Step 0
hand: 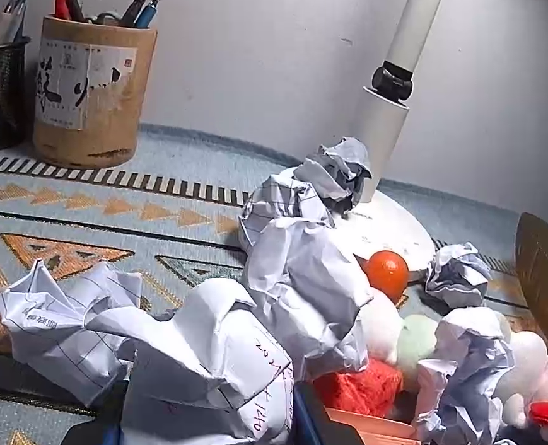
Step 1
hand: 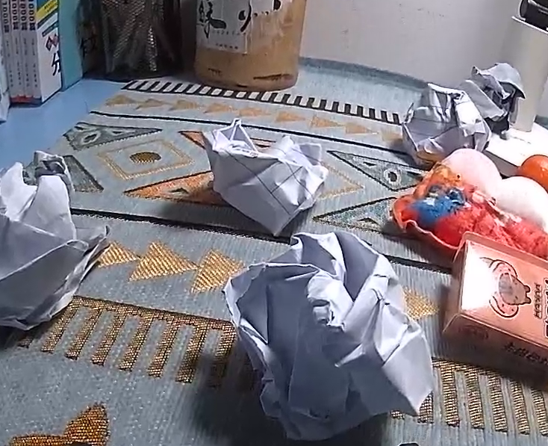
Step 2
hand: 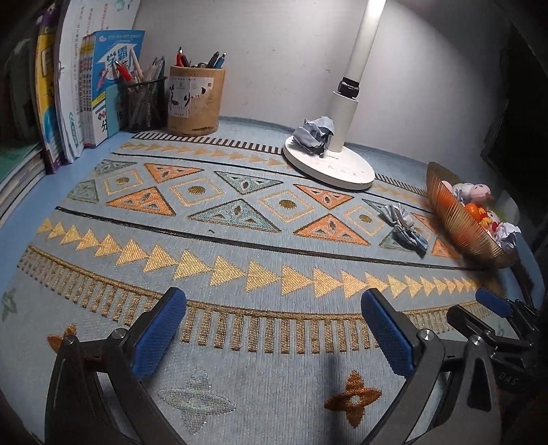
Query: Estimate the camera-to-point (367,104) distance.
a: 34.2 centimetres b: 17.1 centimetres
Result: a
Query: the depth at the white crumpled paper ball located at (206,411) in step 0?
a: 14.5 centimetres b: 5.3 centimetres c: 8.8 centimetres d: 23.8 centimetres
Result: c
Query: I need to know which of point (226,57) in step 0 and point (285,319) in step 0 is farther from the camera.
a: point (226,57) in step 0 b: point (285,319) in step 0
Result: a
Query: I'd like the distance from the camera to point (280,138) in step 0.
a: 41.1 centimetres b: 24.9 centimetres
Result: a
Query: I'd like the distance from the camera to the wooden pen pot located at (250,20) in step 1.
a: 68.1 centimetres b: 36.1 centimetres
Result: b
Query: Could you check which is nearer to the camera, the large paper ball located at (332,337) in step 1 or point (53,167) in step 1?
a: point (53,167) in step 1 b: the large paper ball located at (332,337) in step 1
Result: b
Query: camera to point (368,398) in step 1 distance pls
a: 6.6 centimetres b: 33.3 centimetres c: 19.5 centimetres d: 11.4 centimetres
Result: d
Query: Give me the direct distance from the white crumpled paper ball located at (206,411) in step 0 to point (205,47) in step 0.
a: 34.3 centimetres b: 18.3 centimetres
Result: a
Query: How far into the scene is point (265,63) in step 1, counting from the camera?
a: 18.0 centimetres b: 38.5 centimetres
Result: b
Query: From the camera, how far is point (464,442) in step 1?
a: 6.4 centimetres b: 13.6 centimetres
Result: b
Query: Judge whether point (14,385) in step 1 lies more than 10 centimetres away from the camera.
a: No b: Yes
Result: b
